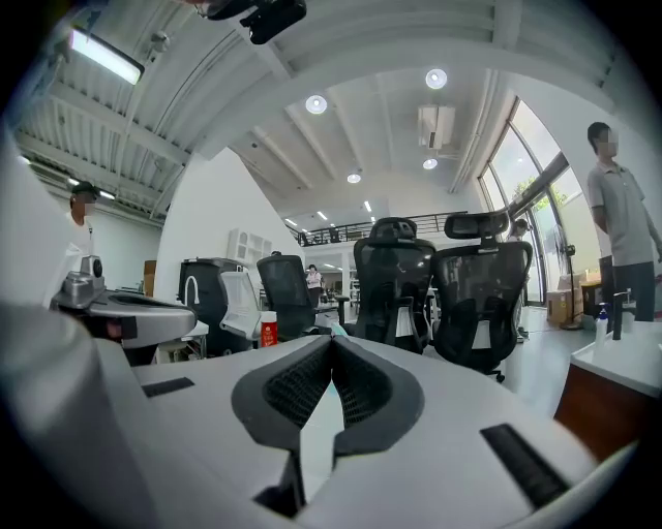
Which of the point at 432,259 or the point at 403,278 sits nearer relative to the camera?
the point at 432,259

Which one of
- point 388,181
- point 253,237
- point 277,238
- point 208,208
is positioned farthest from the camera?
point 388,181

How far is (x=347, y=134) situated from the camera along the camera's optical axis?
13.374 feet

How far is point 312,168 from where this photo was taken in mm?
5921

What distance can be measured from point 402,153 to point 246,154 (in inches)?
219.20

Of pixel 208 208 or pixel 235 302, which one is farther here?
pixel 208 208

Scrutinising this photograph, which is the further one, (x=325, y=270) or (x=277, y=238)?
(x=325, y=270)

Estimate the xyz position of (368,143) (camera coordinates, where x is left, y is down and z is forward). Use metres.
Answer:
(-1.207, -3.860, 4.369)

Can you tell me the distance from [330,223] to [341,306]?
588.2 centimetres

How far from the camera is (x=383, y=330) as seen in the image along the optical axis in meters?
0.802

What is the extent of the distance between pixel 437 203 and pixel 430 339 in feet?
17.966

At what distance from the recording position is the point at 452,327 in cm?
69.3

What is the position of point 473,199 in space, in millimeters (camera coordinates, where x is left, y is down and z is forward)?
(-4546, -1947, 3831)

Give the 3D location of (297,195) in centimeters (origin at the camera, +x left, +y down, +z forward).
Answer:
(161.0, -300.0, 687.0)

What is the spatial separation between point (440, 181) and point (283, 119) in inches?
220.66

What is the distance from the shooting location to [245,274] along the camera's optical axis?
1134 millimetres

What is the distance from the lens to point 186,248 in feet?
5.712

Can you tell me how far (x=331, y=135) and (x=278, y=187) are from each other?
3465 millimetres

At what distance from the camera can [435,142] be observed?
310.1 centimetres

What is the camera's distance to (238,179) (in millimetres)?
2945

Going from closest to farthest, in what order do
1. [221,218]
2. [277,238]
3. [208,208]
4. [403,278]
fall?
[403,278] → [208,208] → [221,218] → [277,238]

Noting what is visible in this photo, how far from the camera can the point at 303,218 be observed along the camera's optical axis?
7073 millimetres

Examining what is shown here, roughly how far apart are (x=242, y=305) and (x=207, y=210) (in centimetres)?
201.9
